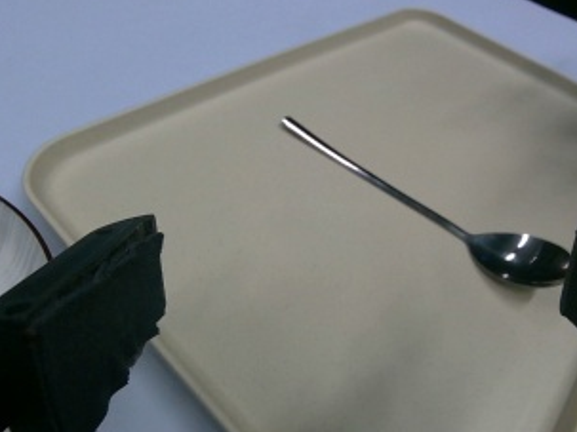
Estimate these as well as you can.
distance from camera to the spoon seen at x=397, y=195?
23.4cm
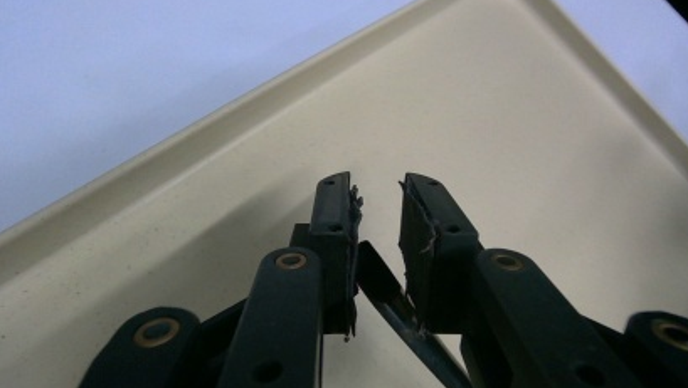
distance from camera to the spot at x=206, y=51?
14.0cm
